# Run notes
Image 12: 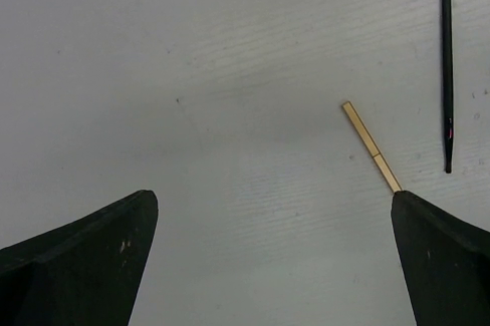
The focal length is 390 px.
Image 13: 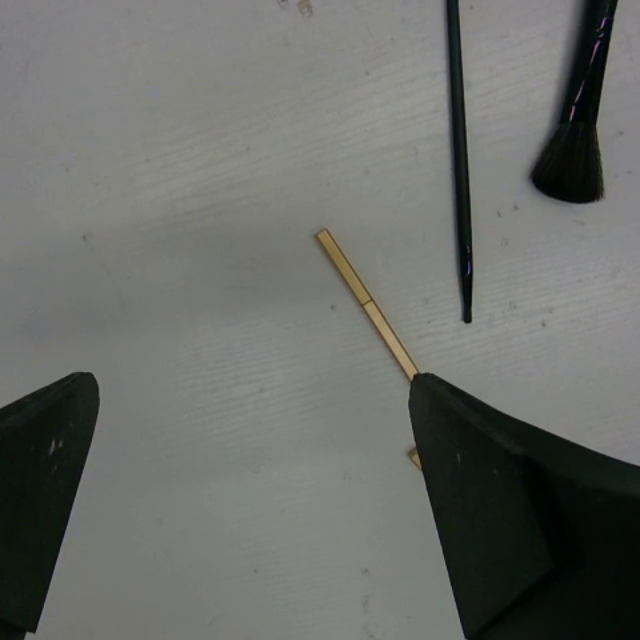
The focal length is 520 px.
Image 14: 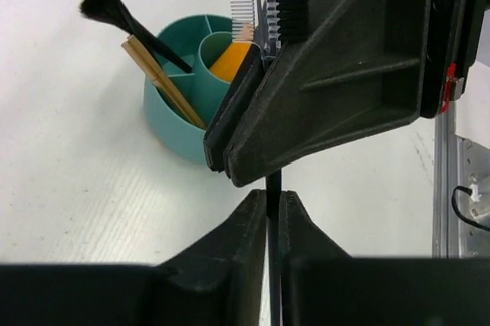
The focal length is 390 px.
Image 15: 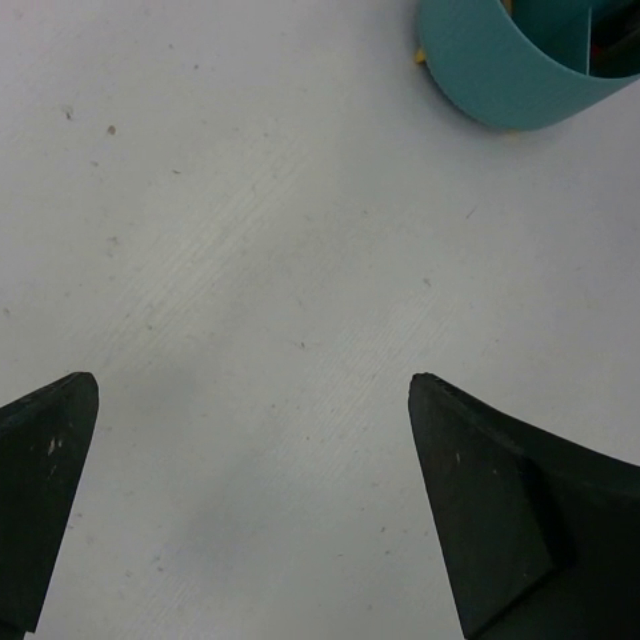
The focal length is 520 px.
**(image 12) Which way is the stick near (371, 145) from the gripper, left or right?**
right

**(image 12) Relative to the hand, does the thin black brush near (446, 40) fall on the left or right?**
right

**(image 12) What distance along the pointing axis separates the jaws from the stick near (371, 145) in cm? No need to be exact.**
9cm

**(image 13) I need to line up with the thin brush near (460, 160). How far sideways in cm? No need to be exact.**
right by 9cm

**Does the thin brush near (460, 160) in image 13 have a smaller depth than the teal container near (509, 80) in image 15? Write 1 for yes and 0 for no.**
1

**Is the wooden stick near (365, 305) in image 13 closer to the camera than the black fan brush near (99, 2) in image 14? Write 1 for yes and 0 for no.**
1

